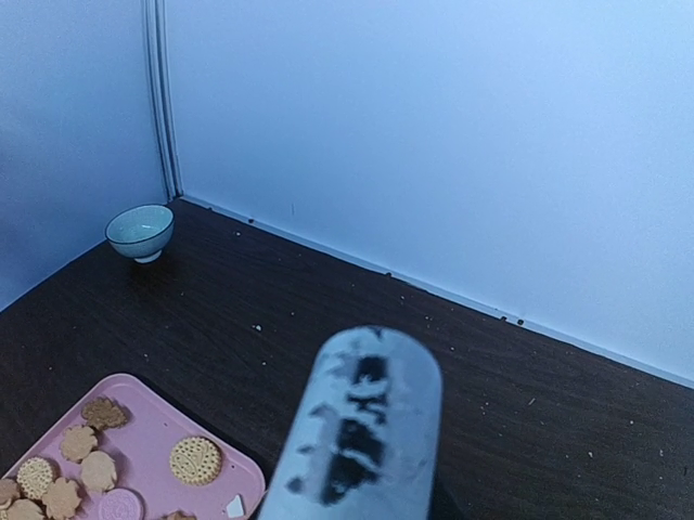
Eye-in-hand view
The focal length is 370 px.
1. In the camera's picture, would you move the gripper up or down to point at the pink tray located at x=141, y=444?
Down.
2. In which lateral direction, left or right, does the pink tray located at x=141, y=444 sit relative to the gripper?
Left.
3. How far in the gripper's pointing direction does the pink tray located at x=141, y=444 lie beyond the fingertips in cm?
12.4cm.
